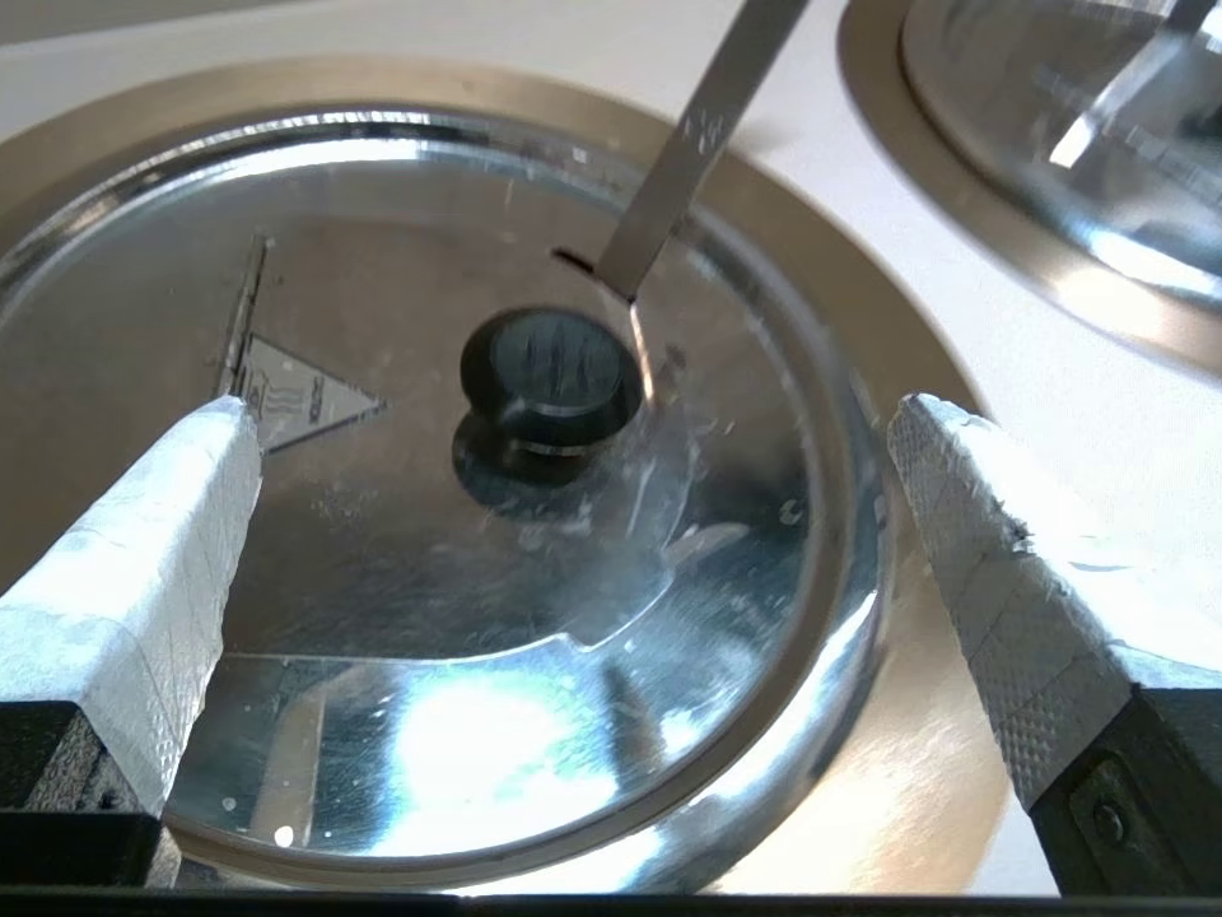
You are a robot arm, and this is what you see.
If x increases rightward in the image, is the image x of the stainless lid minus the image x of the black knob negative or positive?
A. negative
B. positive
B.
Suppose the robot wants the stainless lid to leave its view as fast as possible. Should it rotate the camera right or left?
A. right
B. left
B.
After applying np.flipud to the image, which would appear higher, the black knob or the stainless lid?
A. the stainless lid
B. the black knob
B.
